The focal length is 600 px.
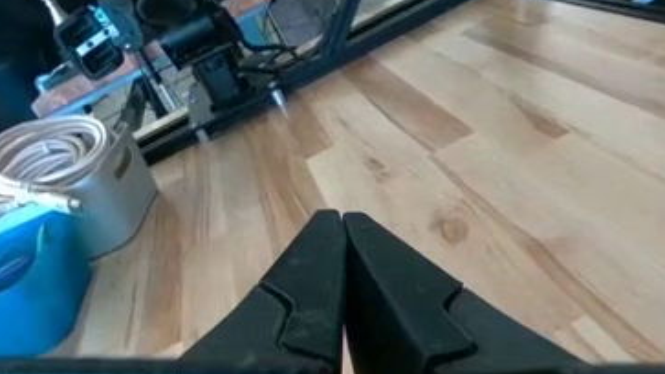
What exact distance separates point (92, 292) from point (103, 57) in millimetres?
226

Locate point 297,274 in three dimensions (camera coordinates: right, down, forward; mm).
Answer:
(-5, 12, 81)

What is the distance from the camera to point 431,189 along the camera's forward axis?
447mm

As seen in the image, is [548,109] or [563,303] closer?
[563,303]

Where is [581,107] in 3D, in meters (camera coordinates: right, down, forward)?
(0.185, -0.060, 0.453)

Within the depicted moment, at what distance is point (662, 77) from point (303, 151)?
12.42 inches

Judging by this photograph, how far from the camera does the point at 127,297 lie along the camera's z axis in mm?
503

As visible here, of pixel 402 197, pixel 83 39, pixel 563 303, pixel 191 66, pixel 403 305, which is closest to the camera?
pixel 403 305

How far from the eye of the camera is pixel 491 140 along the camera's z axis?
0.47 meters

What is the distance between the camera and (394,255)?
8.7 cm

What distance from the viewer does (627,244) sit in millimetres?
329

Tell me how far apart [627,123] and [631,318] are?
0.17m

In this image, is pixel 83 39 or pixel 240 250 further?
pixel 83 39

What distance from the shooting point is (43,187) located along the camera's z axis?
21.78 inches

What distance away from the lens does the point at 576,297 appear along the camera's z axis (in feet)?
1.03

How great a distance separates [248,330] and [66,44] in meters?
0.57

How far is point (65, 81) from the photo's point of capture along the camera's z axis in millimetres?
1635

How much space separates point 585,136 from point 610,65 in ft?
0.33

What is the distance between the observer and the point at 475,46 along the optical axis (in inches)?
24.89

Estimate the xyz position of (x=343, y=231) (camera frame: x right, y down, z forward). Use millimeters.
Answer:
(2, 7, 98)

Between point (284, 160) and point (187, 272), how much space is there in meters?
0.16

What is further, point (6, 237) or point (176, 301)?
point (6, 237)

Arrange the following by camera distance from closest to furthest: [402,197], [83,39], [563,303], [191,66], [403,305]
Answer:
1. [403,305]
2. [563,303]
3. [402,197]
4. [83,39]
5. [191,66]
